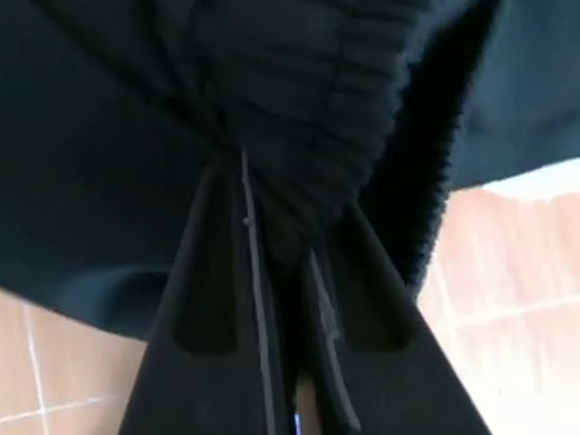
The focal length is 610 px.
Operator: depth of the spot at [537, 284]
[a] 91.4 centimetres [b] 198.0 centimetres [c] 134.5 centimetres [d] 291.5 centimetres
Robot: c
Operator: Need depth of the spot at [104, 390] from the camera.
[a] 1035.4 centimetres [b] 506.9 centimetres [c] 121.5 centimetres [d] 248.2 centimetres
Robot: c
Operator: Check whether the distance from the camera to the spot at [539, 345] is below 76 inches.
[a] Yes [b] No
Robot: a
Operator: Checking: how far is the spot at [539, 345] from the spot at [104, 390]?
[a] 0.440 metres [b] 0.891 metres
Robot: b
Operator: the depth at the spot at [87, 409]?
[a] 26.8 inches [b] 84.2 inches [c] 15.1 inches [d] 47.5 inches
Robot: d
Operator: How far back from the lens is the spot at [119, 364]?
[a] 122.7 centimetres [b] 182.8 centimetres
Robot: a
